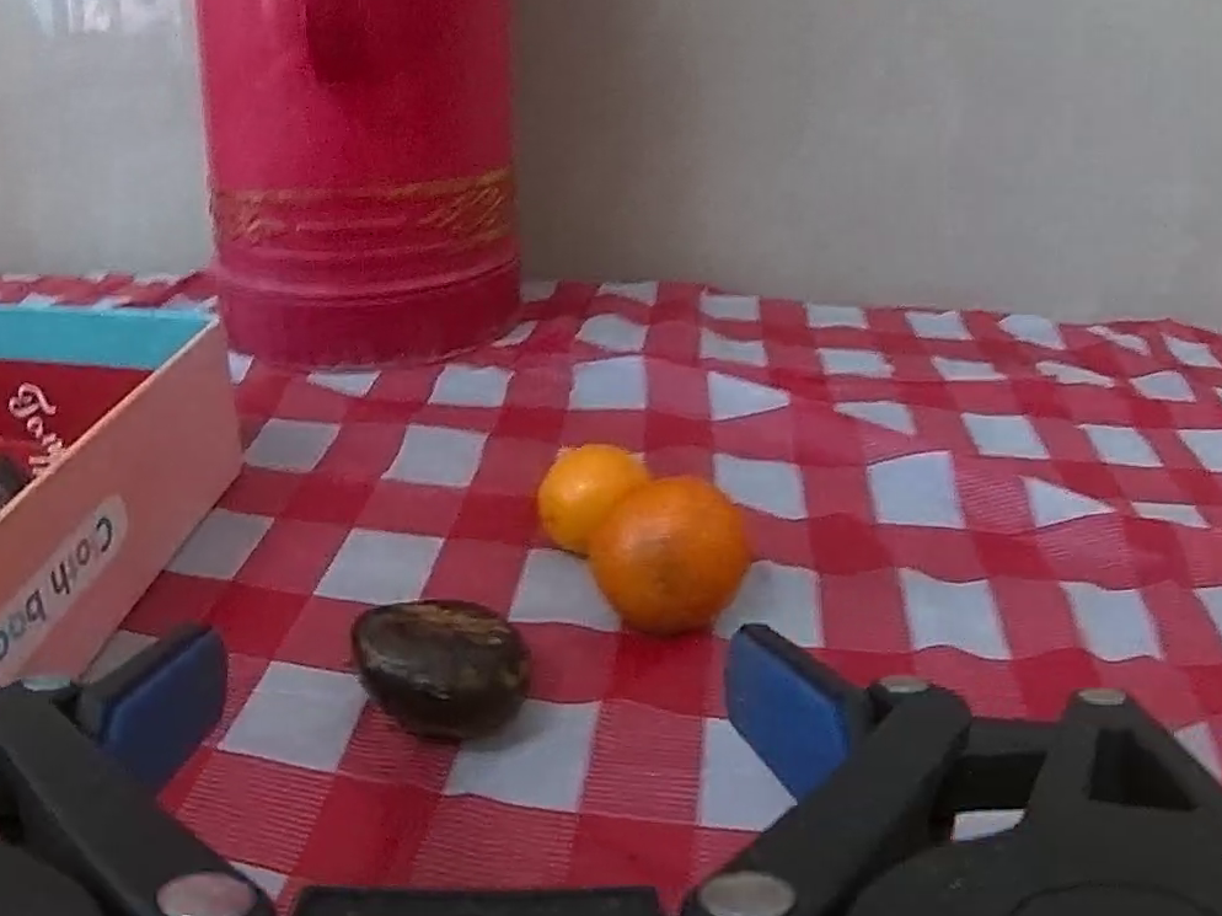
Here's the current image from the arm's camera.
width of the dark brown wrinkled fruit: 4 centimetres
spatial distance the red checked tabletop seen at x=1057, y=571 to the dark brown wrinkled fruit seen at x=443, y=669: 19 centimetres
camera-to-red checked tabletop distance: 24 centimetres
